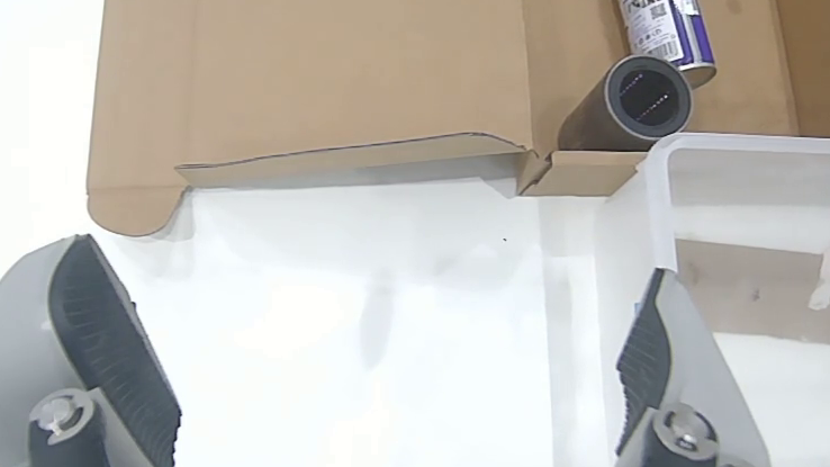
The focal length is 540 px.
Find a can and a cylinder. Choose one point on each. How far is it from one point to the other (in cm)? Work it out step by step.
Can: at (661, 1), depth ≈ 32.9 cm
Cylinder: at (638, 101), depth ≈ 30.6 cm
Offset in the image plane ≈ 7.5 cm
Depth offset = 32.9 - 30.6 = 2.3 cm
Straight-line distance = √(offset in the image plane² + depth offset²) = √(7.5² + 2.3²) = 7.8 cm
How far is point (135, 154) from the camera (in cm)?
33.5
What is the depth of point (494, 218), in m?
0.345
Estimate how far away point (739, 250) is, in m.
0.345
